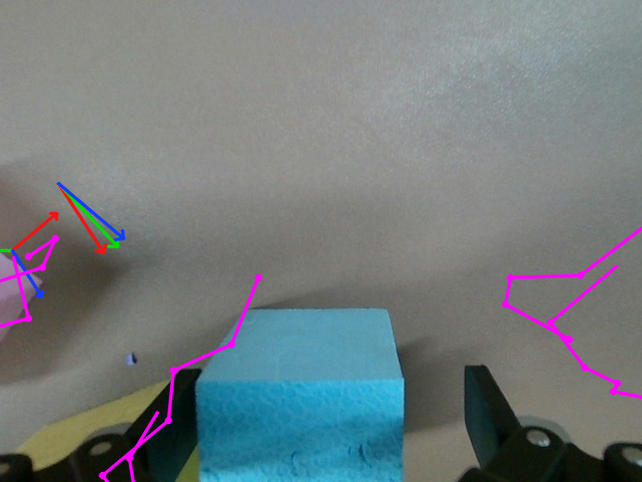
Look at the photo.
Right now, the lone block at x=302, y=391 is 4 cm from the gripper tips.
